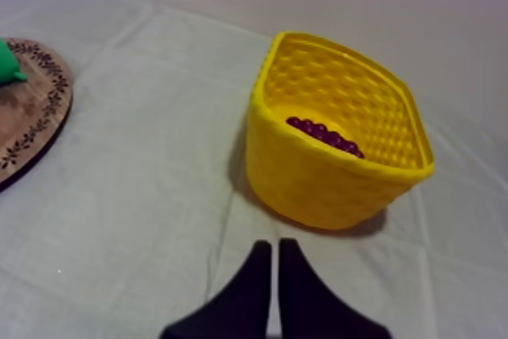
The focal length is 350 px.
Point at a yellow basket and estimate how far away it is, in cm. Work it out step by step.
Position in the image: (328, 185)
Edges: (249, 104), (426, 178)
Span in the image = √((426 − 249)² + (178 − 104)²) = 192 px
Physical span ≈ 16.2 cm
Depth = focal length × physical span / span in the image = 350 × 16.2 / 192 = 29.5 cm
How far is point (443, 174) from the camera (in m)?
0.497
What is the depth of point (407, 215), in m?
0.405
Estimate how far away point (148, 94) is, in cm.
39.2
